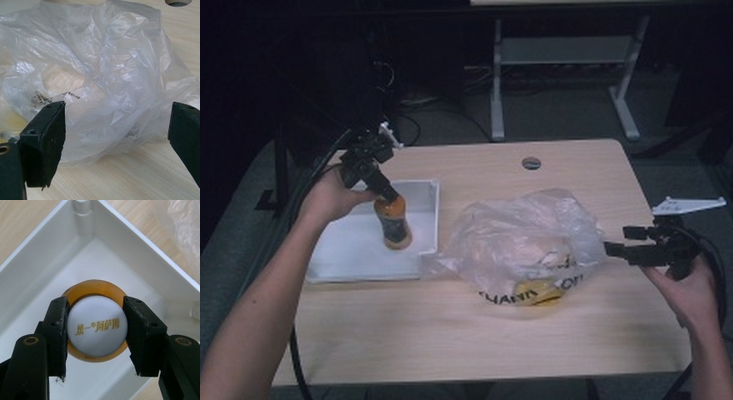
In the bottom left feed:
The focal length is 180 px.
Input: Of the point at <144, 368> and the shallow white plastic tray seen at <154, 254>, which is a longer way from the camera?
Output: shallow white plastic tray seen at <154, 254>
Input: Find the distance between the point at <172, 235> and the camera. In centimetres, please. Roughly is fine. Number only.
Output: 21
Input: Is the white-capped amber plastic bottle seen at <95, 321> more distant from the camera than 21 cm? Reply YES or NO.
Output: NO
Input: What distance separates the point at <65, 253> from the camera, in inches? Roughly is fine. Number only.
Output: 10
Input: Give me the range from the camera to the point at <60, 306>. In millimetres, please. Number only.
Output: 93
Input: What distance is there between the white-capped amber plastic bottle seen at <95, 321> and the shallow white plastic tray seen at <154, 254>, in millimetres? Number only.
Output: 119
